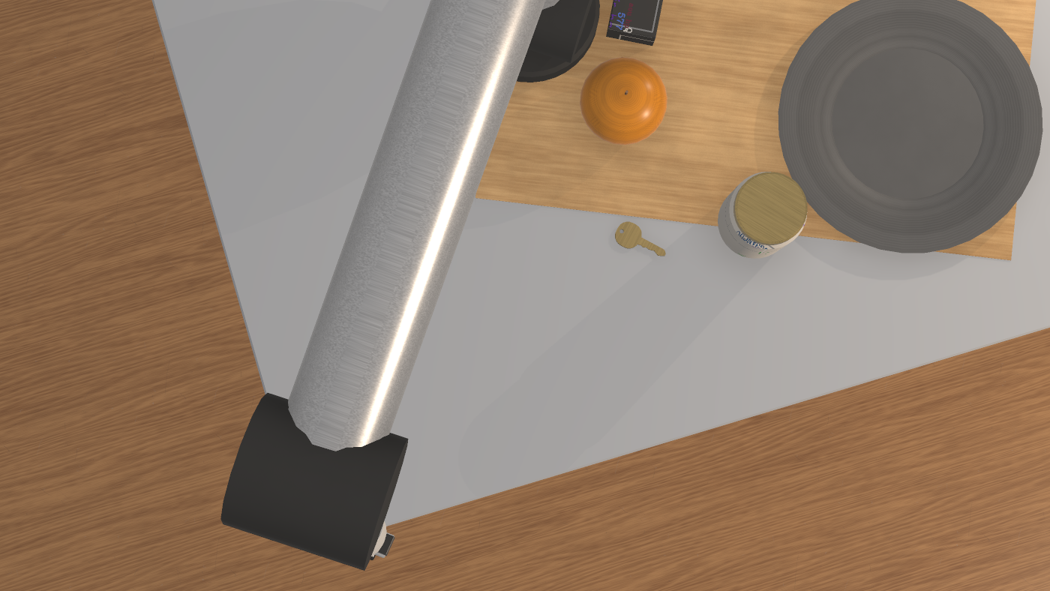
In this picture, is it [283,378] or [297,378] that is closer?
[297,378]

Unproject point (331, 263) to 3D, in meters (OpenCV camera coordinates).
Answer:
(-0.185, -0.030, 1.740)

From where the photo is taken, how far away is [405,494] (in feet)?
5.657

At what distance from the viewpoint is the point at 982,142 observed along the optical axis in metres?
1.750

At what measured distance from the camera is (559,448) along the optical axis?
1729 millimetres

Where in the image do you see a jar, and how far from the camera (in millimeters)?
(763, 214), 1630 millimeters

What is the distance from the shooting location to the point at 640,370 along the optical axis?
5.694ft

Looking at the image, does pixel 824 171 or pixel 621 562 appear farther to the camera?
pixel 621 562

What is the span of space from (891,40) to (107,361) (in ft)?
4.050

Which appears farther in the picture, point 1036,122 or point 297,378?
point 1036,122

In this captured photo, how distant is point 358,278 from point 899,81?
68.5 cm

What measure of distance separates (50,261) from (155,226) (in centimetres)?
15.2

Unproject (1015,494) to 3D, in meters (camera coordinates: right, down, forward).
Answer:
(0.673, 0.273, 2.498)

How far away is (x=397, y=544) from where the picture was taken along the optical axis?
248.3 centimetres

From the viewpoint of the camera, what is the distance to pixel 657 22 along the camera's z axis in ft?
5.647

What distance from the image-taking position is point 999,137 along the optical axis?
1746 millimetres

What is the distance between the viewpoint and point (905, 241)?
5.683ft

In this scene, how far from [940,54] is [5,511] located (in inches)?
56.16
